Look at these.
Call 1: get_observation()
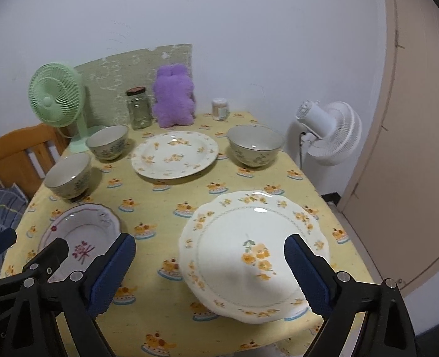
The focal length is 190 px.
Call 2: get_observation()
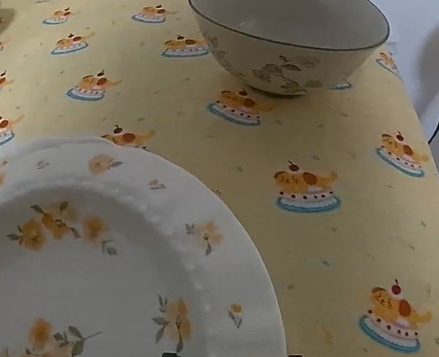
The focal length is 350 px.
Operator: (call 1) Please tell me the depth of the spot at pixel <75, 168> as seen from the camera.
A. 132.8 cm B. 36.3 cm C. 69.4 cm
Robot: B
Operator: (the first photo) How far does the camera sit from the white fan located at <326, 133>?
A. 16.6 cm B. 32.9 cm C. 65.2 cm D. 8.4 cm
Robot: C
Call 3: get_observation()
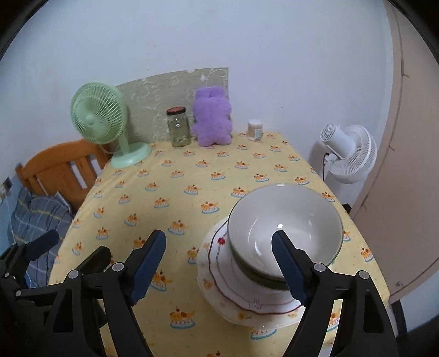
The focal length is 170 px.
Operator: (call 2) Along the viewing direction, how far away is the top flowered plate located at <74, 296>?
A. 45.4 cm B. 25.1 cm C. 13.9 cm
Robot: C
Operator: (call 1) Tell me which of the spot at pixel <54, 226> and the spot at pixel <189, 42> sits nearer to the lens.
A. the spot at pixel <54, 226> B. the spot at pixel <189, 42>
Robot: A
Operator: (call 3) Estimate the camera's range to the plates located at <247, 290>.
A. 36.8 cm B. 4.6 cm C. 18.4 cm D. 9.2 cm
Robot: C
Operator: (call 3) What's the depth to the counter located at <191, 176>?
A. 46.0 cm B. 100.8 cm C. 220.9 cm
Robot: A
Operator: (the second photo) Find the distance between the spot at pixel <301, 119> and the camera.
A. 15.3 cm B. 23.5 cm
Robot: B
